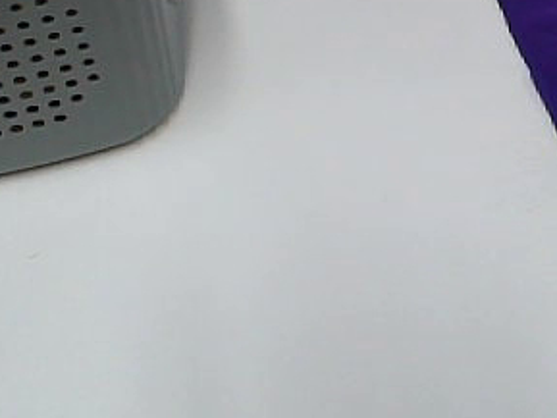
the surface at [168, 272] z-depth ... 43.6 cm
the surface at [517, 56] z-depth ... 49.5 cm
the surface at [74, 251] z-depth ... 44.8 cm
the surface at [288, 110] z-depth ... 48.8 cm
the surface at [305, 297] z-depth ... 42.1 cm
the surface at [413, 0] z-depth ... 52.8 cm
